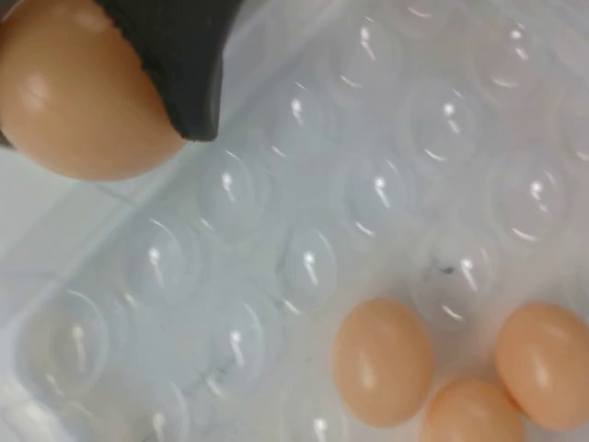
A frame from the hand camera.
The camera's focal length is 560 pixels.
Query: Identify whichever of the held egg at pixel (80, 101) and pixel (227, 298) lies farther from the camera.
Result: Pixel (227, 298)
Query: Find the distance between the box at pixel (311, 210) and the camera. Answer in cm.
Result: 26.4 cm
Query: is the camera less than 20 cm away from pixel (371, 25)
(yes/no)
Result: No
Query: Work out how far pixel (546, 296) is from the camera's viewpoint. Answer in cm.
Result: 26.7 cm
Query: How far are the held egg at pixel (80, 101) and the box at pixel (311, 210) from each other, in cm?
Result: 16.7 cm
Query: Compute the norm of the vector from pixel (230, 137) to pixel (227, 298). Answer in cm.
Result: 7.6 cm
